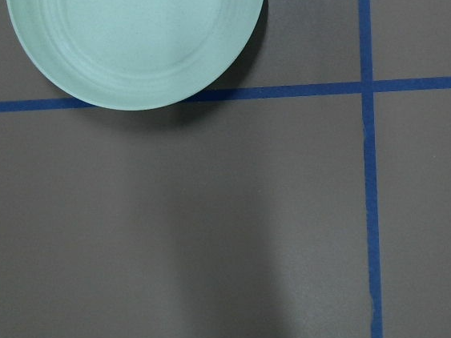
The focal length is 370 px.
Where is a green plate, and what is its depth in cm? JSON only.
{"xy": [127, 33], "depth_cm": 33.8}
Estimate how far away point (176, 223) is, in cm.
34.8
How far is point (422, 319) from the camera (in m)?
0.33
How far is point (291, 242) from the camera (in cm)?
33.8
